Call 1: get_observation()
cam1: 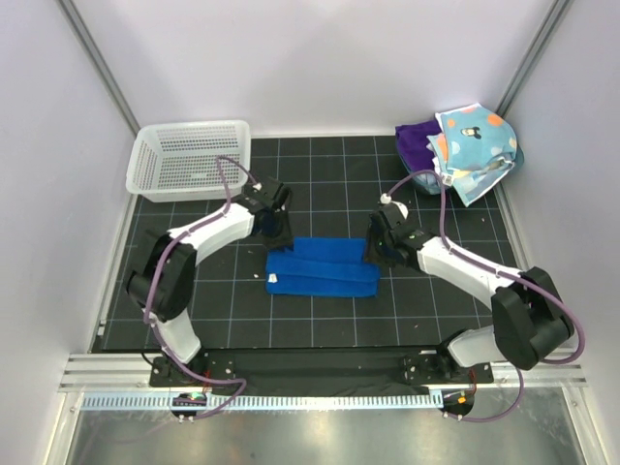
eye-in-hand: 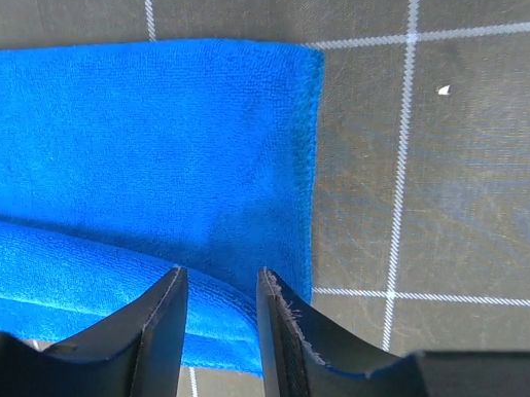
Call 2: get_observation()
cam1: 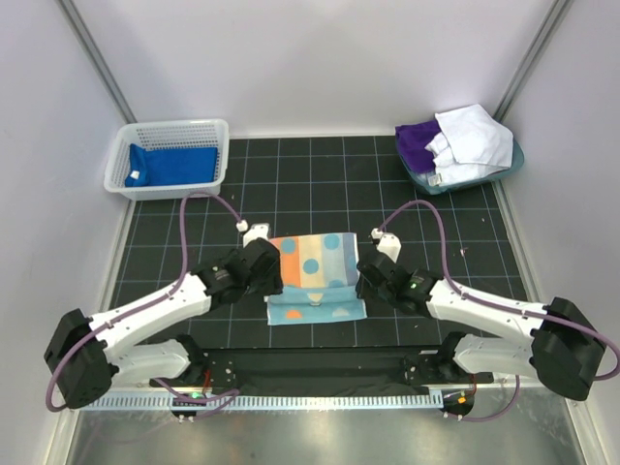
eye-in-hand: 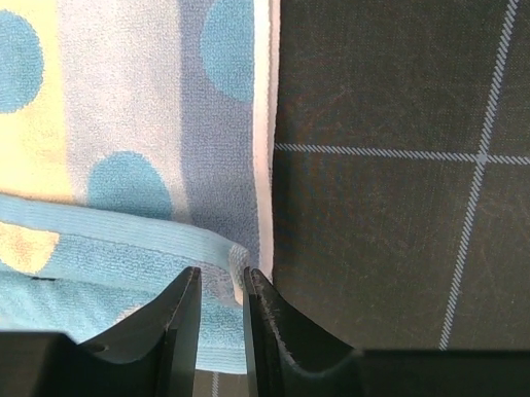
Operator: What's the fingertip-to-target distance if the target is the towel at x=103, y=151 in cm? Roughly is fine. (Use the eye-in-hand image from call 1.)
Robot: 8 cm.
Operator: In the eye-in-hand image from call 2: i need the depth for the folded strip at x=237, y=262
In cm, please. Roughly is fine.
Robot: 17 cm.
